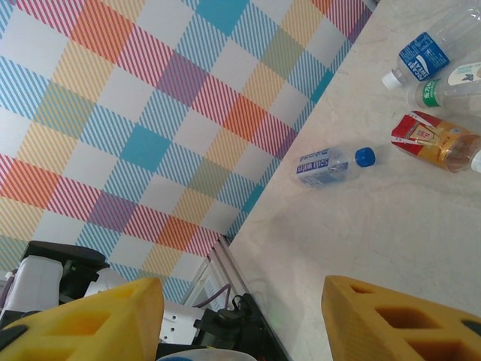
Is the width of the blue cap at (364,157) above 50 mm?
No
